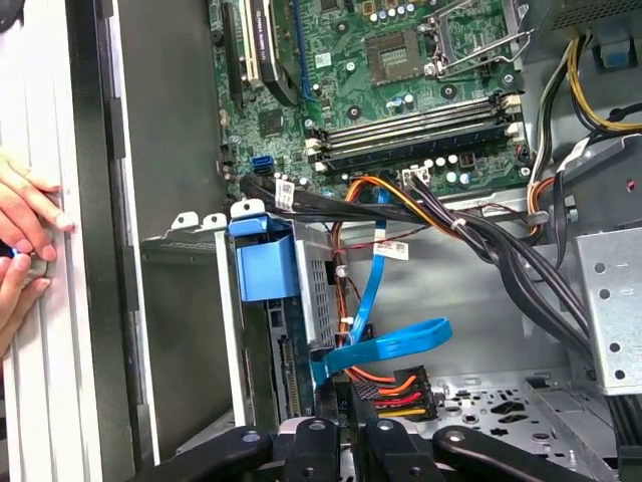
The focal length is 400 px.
Straight-line distance, the point at <39, 262> to the point at <195, 290> in centimetres? Answer: 24.2 centimeters
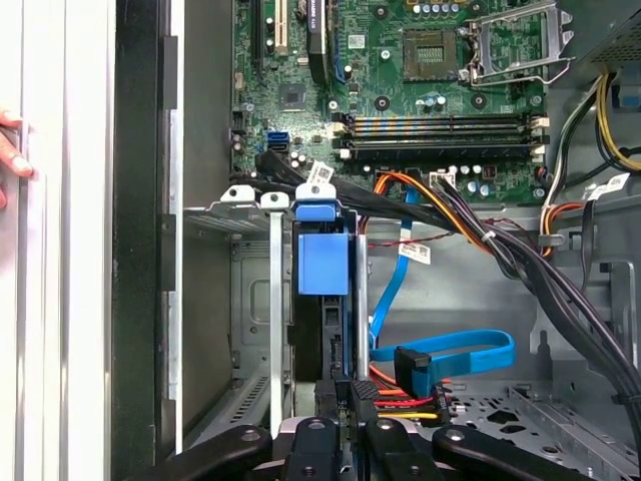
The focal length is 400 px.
Straight-line distance, the motherboard @ <401, 90> to the metal drive cage @ <250, 292> in centimetres? Answer: 20.3 centimeters
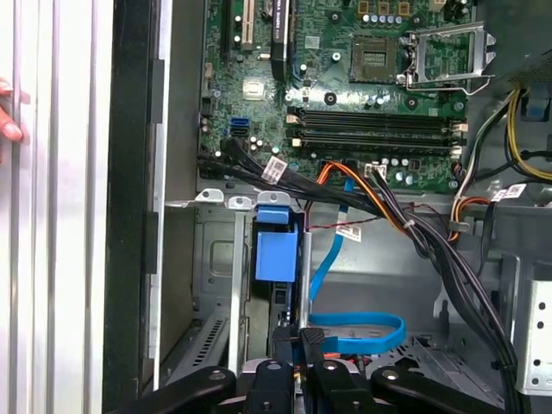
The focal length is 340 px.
Straight-line distance, the point at <341, 210> to the point at <72, 200> in centimetres? Answer: 27.1 centimeters
